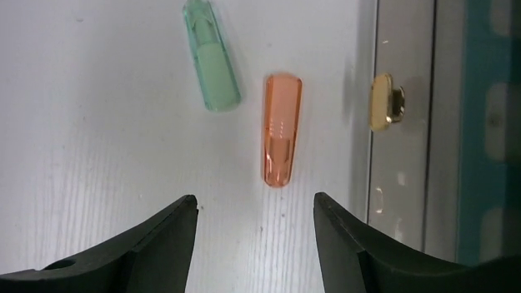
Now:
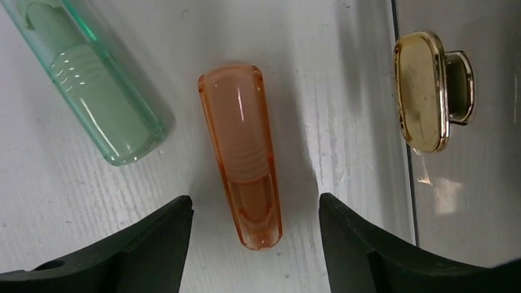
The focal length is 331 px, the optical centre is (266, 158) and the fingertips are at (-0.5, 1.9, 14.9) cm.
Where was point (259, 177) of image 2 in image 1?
[286, 139]
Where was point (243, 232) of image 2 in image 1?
[267, 170]
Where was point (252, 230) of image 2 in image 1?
[273, 171]
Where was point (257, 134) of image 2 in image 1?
[291, 116]
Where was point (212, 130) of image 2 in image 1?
[267, 105]
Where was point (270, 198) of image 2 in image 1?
[288, 154]
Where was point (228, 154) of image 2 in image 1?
[273, 121]
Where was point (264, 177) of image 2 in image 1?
[288, 140]
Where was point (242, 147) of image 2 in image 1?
[282, 120]
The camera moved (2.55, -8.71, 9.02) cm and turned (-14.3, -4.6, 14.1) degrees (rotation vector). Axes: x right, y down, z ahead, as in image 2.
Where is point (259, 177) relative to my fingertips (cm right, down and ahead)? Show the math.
In image 1: (286, 139)
Lens distortion: small
Without the rotation = (286, 139) rotated by (14.3, 4.6, -14.1) degrees = (298, 45)
Shift in y = 45 − 177 = -132 px
Pixels from centre = 45 − 158 = -113 px
Depth = (focal length × move down − pixels from centre × move ahead) ÷ shift = (331 × (-8.71) − (-113) × 9.02) ÷ (-132) = (-2883.01 − (-1019.26)) ÷ (-132) = -1863.75 ÷ (-132) = 14.1 cm
Right of the camera = (x − centre x) × depth ÷ focal length = (259 − 266) × 14.1 ÷ 331 = -0.3 cm
Down from the camera = (y − centre y) × depth ÷ focal length = (177 − 158) × 14.1 ÷ 331 = 0.8 cm
Offset = (right, down, depth) − fingertips = (-0.3, 0.8, 14.1) − (-0.5, 1.9, 14.9) = (0.2, -1.1, -0.8) cm
Between the fingers? maybe
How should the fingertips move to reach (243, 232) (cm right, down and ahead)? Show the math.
In image 1: (267, 170)
Lens distortion: small
Without the rotation = (267, 170) rotated by (14.3, 4.6, -14.1) degrees = (286, 83)
Shift in y = 83 − 232 = -149 px
Pixels from centre = 83 − 158 = -75 px
Depth = (focal length × move down − pixels from centre × move ahead) ÷ shift = (331 × (-8.71) − (-75) × 9.02) ÷ (-149) = (-2883.01 − (-676.5)) ÷ (-149) = -2206.51 ÷ (-149) = 14.8 cm
Right of the camera = (x − centre x) × depth ÷ focal length = (243 − 266) × 14.8 ÷ 331 = -1.0 cm
Down from the camera = (y − centre y) × depth ÷ focal length = (232 − 158) × 14.8 ÷ 331 = 3.3 cm
Offset = (right, down, depth) − fingertips = (-1.0, 3.3, 14.8) − (-0.5, 1.9, 14.9) = (-0.5, 1.4, -0.1) cm
Between the fingers? yes
